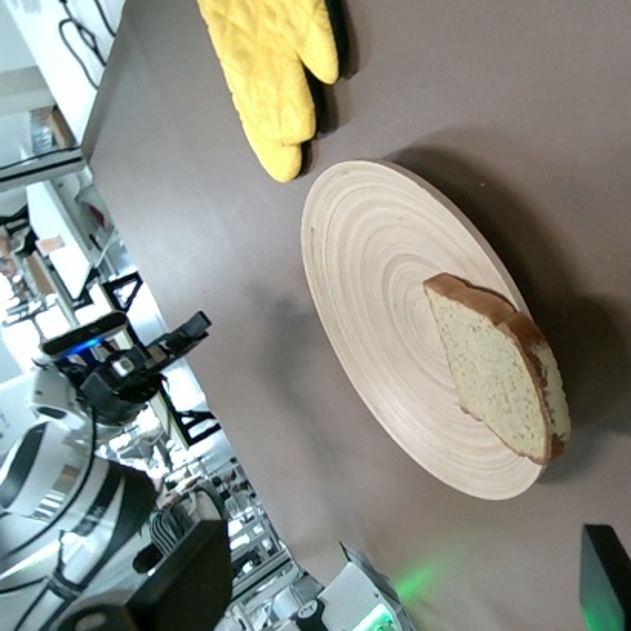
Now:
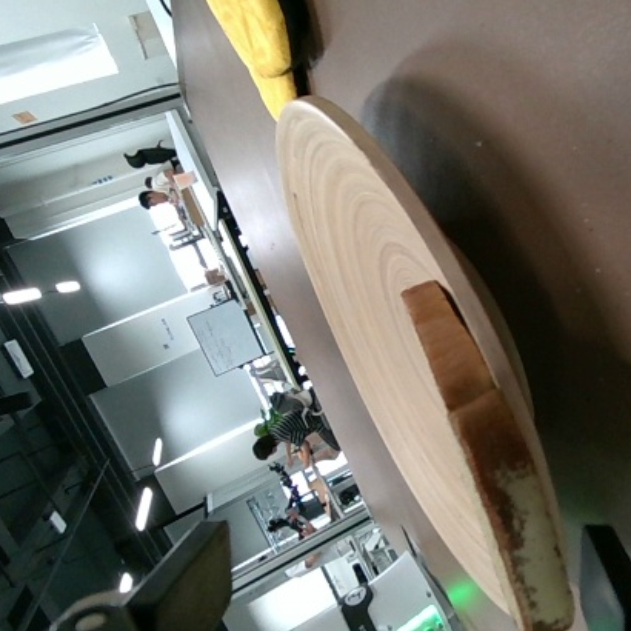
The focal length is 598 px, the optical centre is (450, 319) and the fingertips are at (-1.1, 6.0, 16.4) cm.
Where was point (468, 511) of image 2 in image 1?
[460, 447]
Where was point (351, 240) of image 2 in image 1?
[358, 259]
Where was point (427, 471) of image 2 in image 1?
[416, 429]
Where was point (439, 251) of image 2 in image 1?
[479, 240]
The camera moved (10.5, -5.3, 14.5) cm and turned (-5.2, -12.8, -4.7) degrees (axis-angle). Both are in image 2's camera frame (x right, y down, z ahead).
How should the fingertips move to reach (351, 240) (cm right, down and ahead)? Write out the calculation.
Same point in image 1: (358, 259)
Lens distortion: small
With the camera's turn undone = (358, 259) rotated by (5.2, 12.8, 4.7) degrees = (499, 202)
Parallax in x = 499 - 351 = 148 px
Pixels from centre = 499 - 450 = 49 px
Depth = (focal length · move right - pixels from centre · move ahead) / parallax = (598 · 10.5 - 49 · 14.5) / 148 = (6279 - 710.5) / 148 = 5568.5 / 148 = 37.6 cm
Right of the camera = (x - centre x) · depth / focal length = (351 - 450) · 37.6 / 598 = -6.2 cm
Down from the camera = (y - centre y) · depth / focal length = (240 - 319) · 37.6 / 598 = -5.0 cm
From the fingertips = (right, down, depth) - fingertips = (-6.2, -5.0, 37.6) - (-1.1, 6.0, 16.4) = (-5.1, -11.0, 21.2) cm
Between the fingers? no
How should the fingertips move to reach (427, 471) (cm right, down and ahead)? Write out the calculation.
Same point in image 1: (416, 429)
Lens distortion: small
With the camera's turn undone = (416, 429) rotated by (5.2, 12.8, 4.7) degrees = (543, 377)
Parallax in x = 543 - 427 = 116 px
Pixels from centre = 543 - 450 = 93 px
Depth = (focal length · move right - pixels from centre · move ahead) / parallax = (598 · 10.5 - 93 · 14.5) / 116 = (6279 - 1348.5) / 116 = 4930.5 / 116 = 42.5 cm
Right of the camera = (x - centre x) · depth / focal length = (427 - 450) · 42.5 / 598 = -1.6 cm
Down from the camera = (y - centre y) · depth / focal length = (471 - 319) · 42.5 / 598 = 10.8 cm
From the fingertips = (right, down, depth) - fingertips = (-1.6, 10.8, 42.5) - (-1.1, 6.0, 16.4) = (-0.5, 4.8, 26.1) cm
Between the fingers? no
